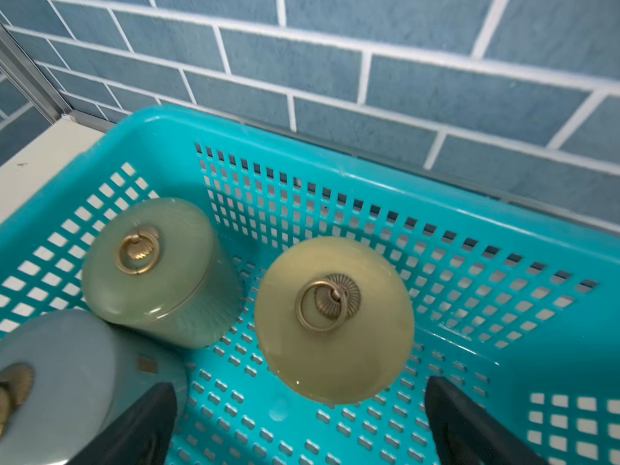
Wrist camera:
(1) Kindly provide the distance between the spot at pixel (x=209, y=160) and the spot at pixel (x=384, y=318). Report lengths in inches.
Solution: 6.2
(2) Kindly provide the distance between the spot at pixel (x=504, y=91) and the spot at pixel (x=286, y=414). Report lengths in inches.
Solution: 9.8
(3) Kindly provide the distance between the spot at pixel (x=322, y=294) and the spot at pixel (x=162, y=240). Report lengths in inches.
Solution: 3.8
